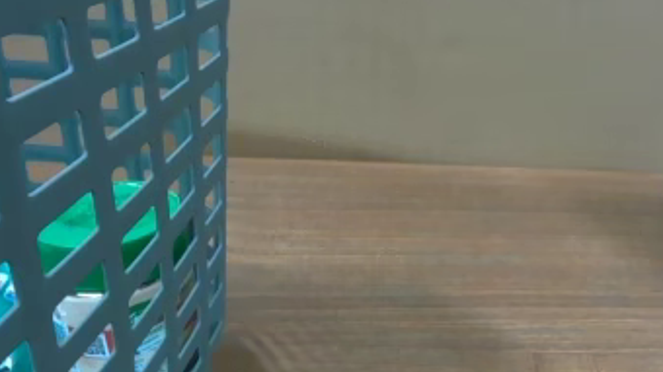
**Question:** Is the spot at (78, 39) in front of the spot at (640, 24), as seen from the camera? (Y/N)
**Answer:** Y.

**Question:** Is the spot at (644, 145) in front of the spot at (160, 269), as seen from the camera? (Y/N)
**Answer:** N.

**Question:** Is the spot at (373, 18) in front of the spot at (219, 349), as seen from the camera? (Y/N)
**Answer:** N.

**Question:** Say how far the spot at (373, 18) is from the spot at (644, 145). [m]
**Answer:** About 0.292 meters.

**Question:** How far off is the spot at (527, 55) from whoever took this picture (m)?
**Answer:** About 0.578 meters.

**Question:** What distance separates the spot at (160, 269) from the spot at (78, 39) (m)?
**Answer:** About 0.109 meters.

**Question:** Please estimate how far the spot at (640, 24) lies from the spot at (219, 349). [m]
**Answer:** About 0.454 meters.

